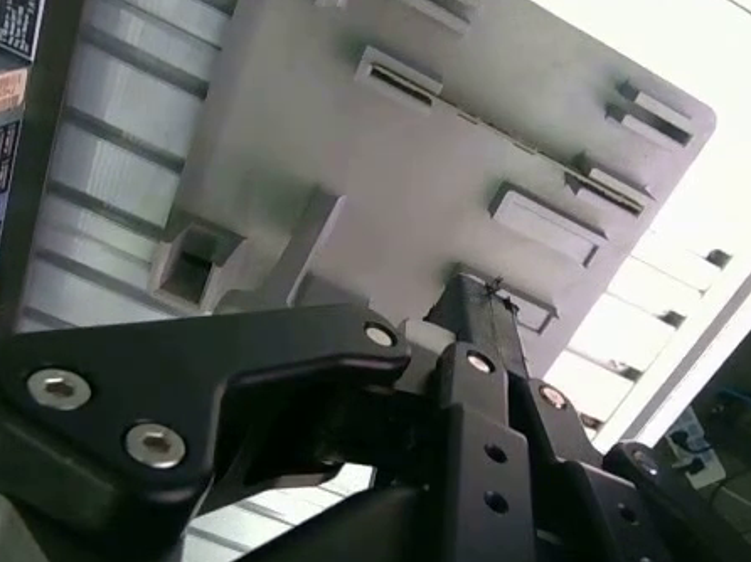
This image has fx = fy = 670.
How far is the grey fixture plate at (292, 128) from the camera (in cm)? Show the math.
Physical size ≈ 22.0 cm
Edges: (213, 79), (653, 218)
Size in the image = sqrt((653 - 213)^2 + (218 - 79)^2) = 461 px
Distance from the camera = focal length * physical size / size in the image = 670 * 22.0 / 461 = 32.0 cm
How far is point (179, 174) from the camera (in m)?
0.33
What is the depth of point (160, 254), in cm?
30.6
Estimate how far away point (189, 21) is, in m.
0.30
